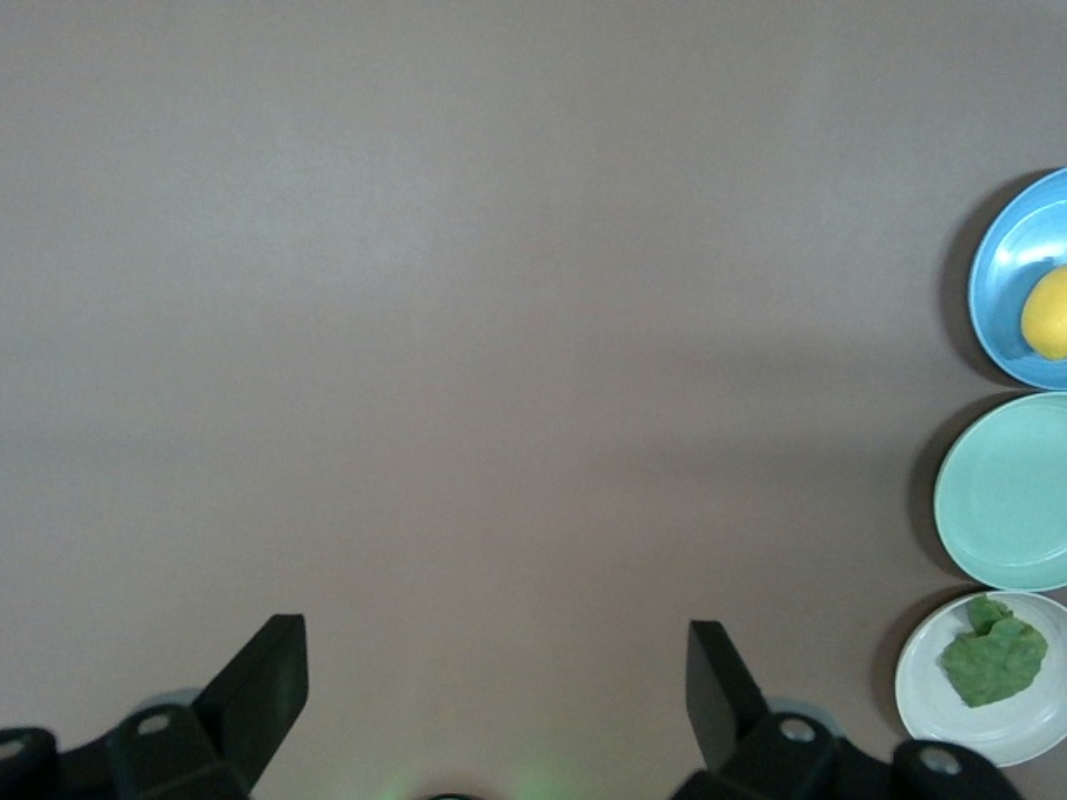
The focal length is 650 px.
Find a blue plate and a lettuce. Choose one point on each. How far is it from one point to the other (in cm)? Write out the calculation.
Blue plate: pixel (1001, 267), depth ≈ 57.9 cm
Lettuce: pixel (994, 654), depth ≈ 61.8 cm
Offset across the image ≈ 36.5 cm
Depth offset = 61.8 - 57.9 = 3.9 cm
Straight-line distance = √(offset across the image² + depth offset²) = √(36.5² + 3.9²) = 36.7 cm
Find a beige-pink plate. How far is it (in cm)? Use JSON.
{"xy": [931, 700], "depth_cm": 64.8}
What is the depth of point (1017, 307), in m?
0.585
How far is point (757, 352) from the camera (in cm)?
60.1
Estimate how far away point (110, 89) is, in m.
0.560
